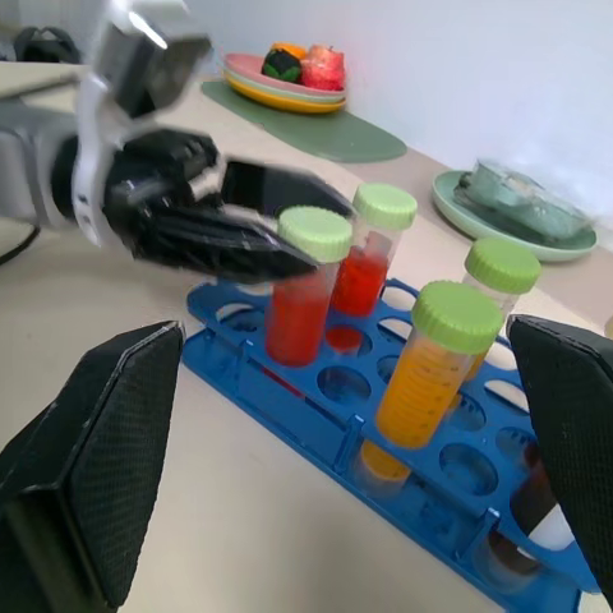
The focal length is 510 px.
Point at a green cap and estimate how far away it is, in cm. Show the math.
Position in the image: (454, 313)
Endpoints: (419, 297), (495, 335)
Span in pixels = sqrt((495 - 419)^2 + (335 - 297)^2) = 85 px
Real span ≈ 3.1 cm
Distance = focal length * real span / span in pixels = 510 * 3.1 / 85 = 18.6 cm
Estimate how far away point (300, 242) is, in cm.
21.3
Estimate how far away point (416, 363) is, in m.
0.20
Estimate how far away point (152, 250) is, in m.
0.23
